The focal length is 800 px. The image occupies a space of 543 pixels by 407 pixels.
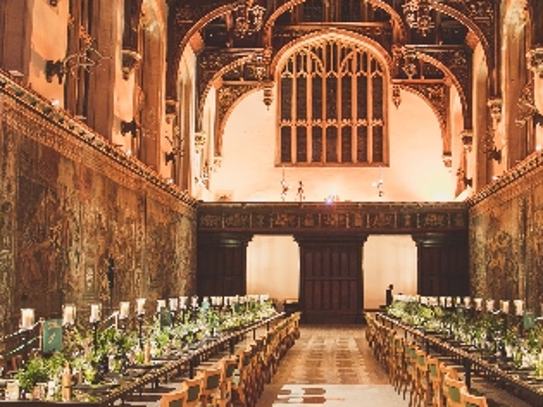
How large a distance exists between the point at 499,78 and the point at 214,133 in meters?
13.4

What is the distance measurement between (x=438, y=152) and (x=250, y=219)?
29.8 ft

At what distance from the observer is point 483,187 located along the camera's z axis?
2627 cm

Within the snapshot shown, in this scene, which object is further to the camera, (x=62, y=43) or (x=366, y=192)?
(x=366, y=192)

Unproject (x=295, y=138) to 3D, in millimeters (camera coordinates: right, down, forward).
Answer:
(1032, -2715, 33416)

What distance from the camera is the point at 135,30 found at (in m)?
19.9

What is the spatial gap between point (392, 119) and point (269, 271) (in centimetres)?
852

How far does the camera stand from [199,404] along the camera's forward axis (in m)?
7.16

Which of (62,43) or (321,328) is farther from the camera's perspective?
(321,328)

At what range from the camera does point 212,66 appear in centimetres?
2954

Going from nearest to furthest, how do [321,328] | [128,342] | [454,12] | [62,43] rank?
1. [128,342]
2. [62,43]
3. [454,12]
4. [321,328]

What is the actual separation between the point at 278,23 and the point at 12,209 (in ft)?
64.4

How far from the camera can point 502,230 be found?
872 inches

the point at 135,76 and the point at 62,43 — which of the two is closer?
the point at 62,43

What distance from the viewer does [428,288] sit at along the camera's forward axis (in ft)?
94.3

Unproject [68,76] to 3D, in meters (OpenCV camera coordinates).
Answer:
(-4.22, -2.64, 16.88)

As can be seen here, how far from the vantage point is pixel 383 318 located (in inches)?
854

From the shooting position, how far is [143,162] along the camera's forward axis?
22.1 metres

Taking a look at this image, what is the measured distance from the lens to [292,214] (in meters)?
29.0

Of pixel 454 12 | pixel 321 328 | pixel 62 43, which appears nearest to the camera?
pixel 62 43

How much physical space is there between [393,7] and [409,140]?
7536 millimetres

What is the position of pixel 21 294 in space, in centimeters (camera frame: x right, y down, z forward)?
(-398, 145, 1299)

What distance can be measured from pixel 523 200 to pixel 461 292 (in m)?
9.62
